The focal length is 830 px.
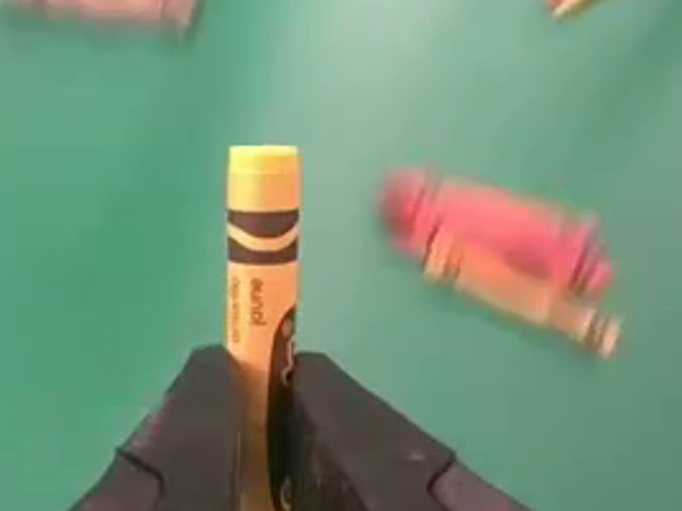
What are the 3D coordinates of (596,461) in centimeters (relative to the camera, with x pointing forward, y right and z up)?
(32.5, 9.1, -7.5)

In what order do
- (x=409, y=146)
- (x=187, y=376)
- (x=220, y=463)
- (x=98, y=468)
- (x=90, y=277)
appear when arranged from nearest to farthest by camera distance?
1. (x=220, y=463)
2. (x=187, y=376)
3. (x=98, y=468)
4. (x=90, y=277)
5. (x=409, y=146)

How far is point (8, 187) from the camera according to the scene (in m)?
0.31

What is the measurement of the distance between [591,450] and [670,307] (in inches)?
3.16

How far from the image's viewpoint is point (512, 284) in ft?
1.15

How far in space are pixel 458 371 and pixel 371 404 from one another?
241 mm

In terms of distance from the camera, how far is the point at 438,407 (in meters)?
0.32

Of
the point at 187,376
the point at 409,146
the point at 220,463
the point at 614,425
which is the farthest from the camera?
the point at 409,146

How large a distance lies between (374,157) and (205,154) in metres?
0.07

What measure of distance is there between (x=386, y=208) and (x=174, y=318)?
10.5 centimetres

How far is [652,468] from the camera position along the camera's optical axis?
1.085ft

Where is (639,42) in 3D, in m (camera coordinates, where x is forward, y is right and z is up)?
(0.455, 0.149, 0.109)

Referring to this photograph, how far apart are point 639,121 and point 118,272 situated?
26.3 centimetres

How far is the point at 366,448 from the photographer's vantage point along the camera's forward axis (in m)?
0.08

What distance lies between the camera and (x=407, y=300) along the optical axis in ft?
1.10

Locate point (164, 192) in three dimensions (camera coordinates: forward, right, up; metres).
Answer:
(0.329, -0.072, 0.025)

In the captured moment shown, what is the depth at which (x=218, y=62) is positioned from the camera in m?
0.37

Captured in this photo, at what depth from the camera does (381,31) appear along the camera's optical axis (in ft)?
1.34

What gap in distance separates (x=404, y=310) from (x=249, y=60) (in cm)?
13.6

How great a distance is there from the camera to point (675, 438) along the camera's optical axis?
340mm

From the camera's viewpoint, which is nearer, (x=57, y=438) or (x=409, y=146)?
(x=57, y=438)

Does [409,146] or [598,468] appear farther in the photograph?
[409,146]

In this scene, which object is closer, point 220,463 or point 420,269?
point 220,463
